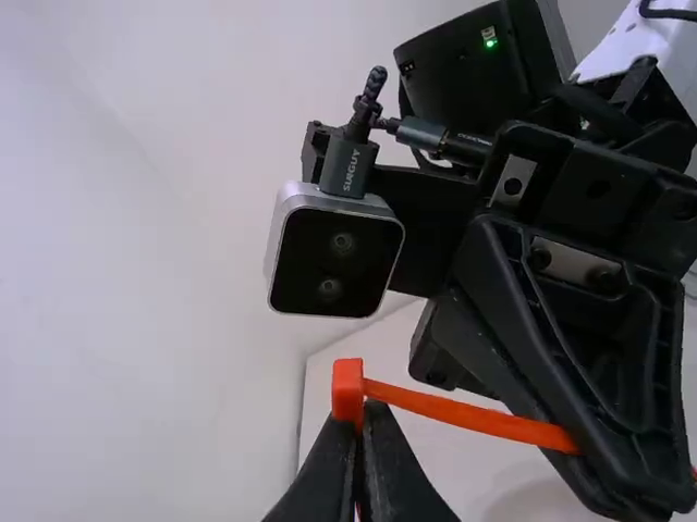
The estimated depth of point 160,479 from the camera is 494 mm.
Measured in 3D, the distance from the strap at pixel 468,413 to point 650,94 is 219 mm.
Between point 163,188 and the strap at pixel 468,413, the one that comes first in depth is the strap at pixel 468,413.
Point 650,94 is at a depth of 217 mm.
Comparing point 447,321 with point 235,276, the object at greater depth is point 235,276.
In camera coordinates, point 155,284 has a depth of 683 mm.
From the viewpoint of this photo, point 615,169 is 130 mm away.
